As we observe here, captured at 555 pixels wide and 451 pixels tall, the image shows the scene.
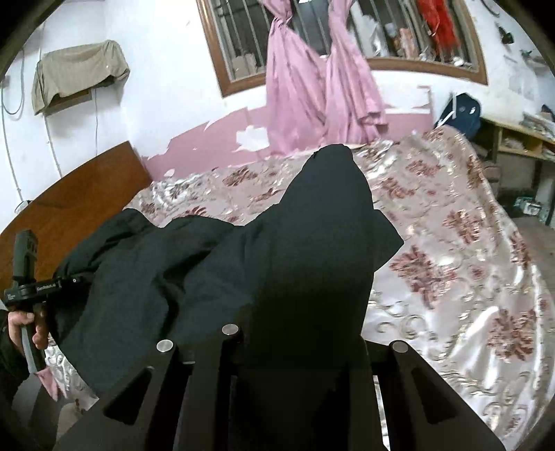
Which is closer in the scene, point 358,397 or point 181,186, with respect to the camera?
point 358,397

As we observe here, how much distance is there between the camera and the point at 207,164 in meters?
1.394

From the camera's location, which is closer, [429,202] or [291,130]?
[429,202]

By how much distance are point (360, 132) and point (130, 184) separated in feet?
5.323

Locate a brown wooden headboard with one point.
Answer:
(80, 201)

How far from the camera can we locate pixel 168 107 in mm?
1156

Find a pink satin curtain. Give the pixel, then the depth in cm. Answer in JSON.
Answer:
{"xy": [312, 87], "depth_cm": 95.1}

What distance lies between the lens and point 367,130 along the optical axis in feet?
3.391

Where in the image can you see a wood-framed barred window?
(243,45)

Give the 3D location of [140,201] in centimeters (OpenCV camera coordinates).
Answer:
(-93.9, -23.1, 123.0)

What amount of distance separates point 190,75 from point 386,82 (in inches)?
47.39

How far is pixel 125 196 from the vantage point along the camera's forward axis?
1.268 m

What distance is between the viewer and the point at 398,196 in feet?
1.938

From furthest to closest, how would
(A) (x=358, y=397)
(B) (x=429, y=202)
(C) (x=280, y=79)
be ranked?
(C) (x=280, y=79), (B) (x=429, y=202), (A) (x=358, y=397)

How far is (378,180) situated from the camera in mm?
689

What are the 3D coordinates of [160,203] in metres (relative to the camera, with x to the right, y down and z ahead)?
(-0.715, -0.193, 1.149)

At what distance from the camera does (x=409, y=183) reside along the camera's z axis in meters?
0.648

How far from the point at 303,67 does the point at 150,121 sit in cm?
114.3

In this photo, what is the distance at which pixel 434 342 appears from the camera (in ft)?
0.814

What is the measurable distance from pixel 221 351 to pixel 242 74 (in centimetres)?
145.7
